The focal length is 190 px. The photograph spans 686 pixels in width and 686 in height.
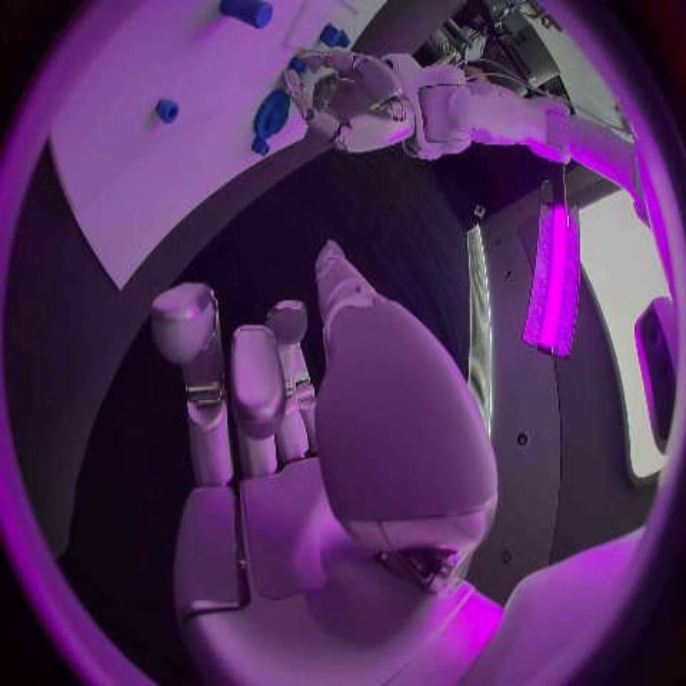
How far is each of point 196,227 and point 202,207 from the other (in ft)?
0.094

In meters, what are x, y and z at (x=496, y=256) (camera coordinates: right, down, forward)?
(1.946, -0.843, 1.821)

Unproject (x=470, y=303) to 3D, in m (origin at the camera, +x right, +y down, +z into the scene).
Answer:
(1.638, -0.378, 2.051)

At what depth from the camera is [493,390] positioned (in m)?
1.419

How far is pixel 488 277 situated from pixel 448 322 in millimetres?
1027

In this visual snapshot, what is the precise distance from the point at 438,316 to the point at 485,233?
1.761 meters

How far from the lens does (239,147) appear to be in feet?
0.603

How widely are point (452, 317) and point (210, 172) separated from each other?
1.911 meters

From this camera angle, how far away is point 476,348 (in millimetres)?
1777

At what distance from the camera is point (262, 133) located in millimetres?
189

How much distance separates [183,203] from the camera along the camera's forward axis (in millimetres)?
160

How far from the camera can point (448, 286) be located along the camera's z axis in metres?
1.655

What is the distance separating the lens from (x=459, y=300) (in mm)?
1817

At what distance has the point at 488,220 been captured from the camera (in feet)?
6.875

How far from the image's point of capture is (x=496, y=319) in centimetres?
163.3

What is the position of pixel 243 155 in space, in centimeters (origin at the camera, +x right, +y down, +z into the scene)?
(-13.5, -21.1, 20.3)
